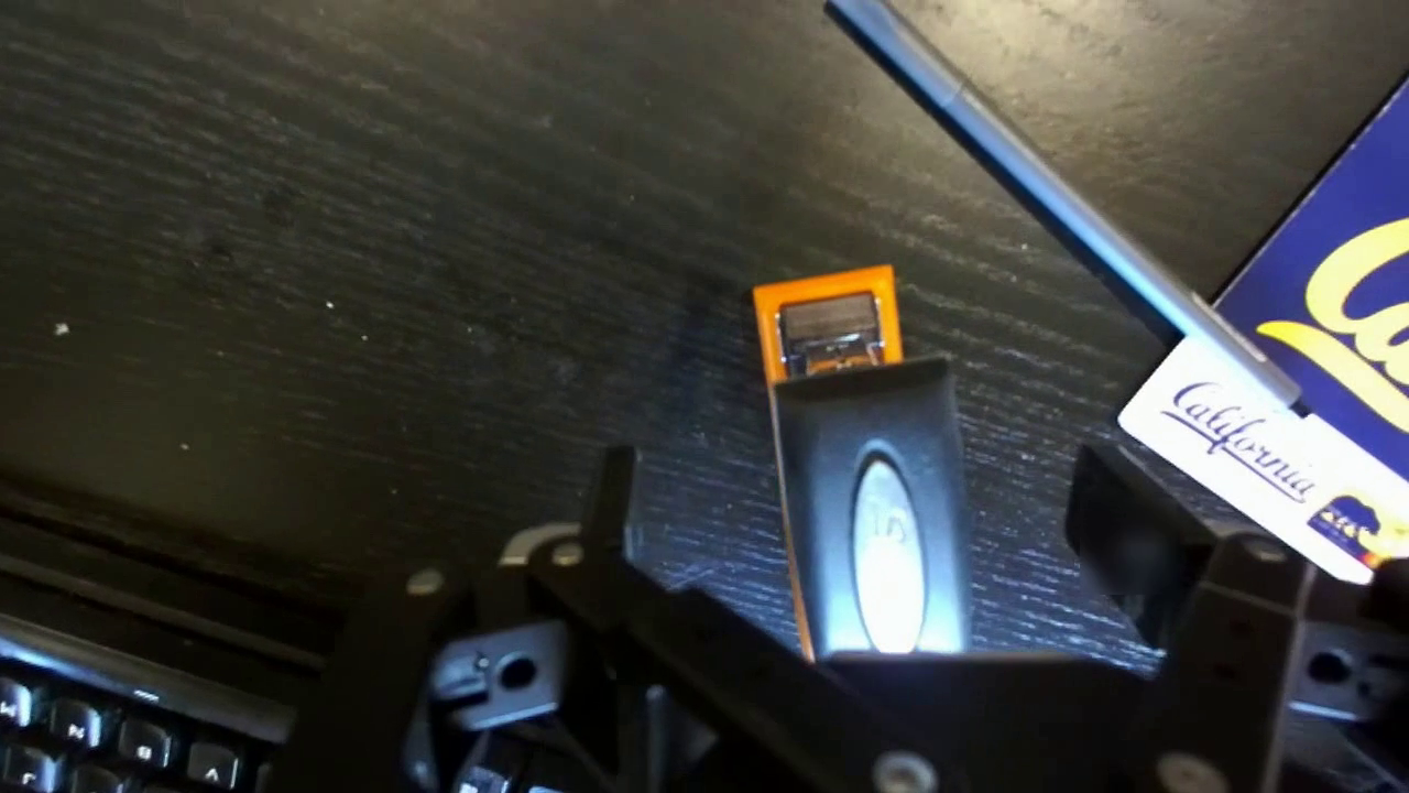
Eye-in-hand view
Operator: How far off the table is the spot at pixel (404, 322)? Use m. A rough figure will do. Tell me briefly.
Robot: Measured up from the table, the spot at pixel (404, 322) is at 0.00 m.
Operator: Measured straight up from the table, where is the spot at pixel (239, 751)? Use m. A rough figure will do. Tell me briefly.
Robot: Measured up from the table, the spot at pixel (239, 751) is at 0.03 m.
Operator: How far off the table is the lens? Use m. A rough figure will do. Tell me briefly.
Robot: The lens's height over the table is 0.21 m.
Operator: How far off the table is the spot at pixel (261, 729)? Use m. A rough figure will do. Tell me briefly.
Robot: The spot at pixel (261, 729) is 0.03 m above the table.
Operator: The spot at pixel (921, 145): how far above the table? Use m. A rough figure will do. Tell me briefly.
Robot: The spot at pixel (921, 145) is 0.00 m above the table.
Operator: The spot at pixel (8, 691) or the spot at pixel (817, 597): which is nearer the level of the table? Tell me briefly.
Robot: The one that's lower is the spot at pixel (8, 691).
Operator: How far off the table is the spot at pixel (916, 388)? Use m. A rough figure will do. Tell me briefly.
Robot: Measured up from the table, the spot at pixel (916, 388) is at 0.08 m.
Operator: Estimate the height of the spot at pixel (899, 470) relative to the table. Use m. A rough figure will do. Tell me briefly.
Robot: The spot at pixel (899, 470) is 0.08 m above the table.
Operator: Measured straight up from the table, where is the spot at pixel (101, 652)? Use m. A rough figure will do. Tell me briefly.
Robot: The spot at pixel (101, 652) is 0.03 m above the table.
